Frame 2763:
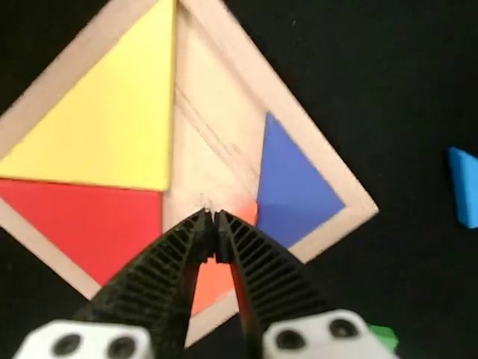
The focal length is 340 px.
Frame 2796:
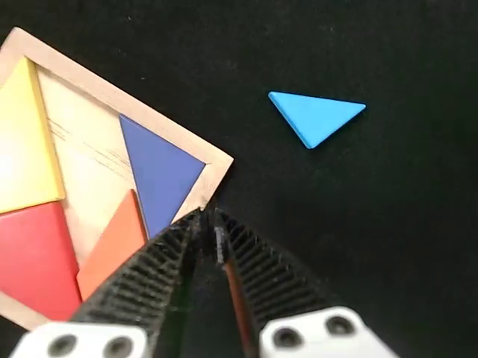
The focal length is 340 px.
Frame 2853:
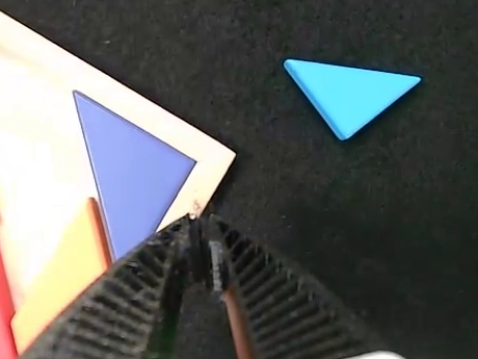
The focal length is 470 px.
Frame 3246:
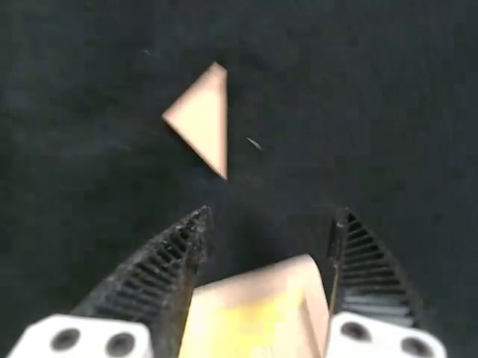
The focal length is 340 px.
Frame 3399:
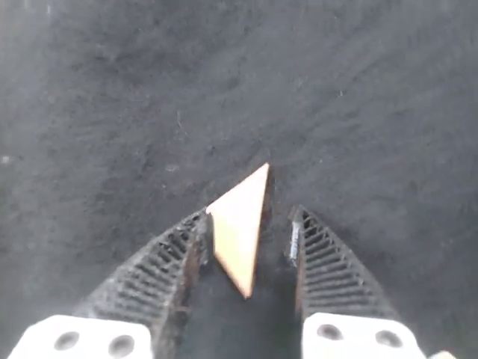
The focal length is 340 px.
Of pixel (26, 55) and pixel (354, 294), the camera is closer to pixel (354, 294).
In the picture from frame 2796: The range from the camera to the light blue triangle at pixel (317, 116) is 16 cm.
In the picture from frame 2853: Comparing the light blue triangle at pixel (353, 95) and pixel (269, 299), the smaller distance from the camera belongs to pixel (269, 299).
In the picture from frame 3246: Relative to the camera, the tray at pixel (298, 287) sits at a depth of 16 cm.
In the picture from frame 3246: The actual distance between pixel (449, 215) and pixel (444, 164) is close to 3 cm.
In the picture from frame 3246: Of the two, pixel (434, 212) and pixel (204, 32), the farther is pixel (434, 212).
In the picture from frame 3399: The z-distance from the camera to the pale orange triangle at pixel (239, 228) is 12 cm.
